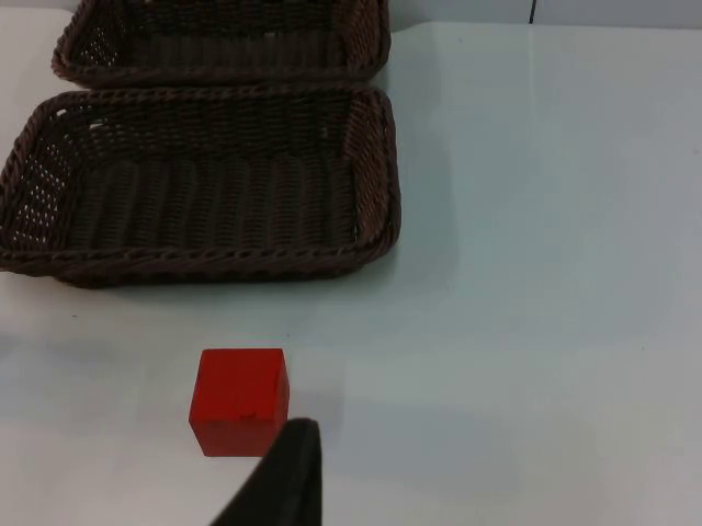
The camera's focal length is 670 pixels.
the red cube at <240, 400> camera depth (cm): 38.2
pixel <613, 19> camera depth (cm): 69.4
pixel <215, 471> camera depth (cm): 40.6
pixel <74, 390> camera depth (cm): 44.7
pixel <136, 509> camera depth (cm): 39.4
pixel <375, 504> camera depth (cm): 38.9
